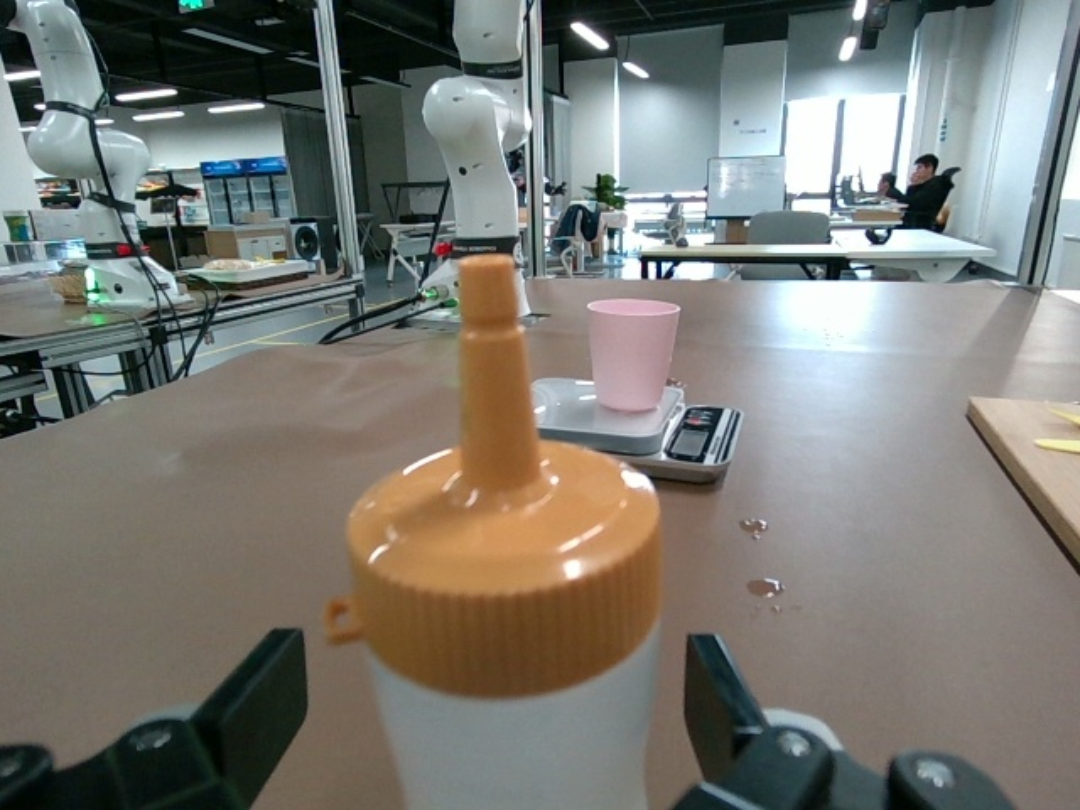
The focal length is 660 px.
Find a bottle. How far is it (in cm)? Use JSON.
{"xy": [507, 574], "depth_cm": 8.5}
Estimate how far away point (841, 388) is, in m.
0.716
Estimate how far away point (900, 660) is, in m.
0.298
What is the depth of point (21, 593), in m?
0.372
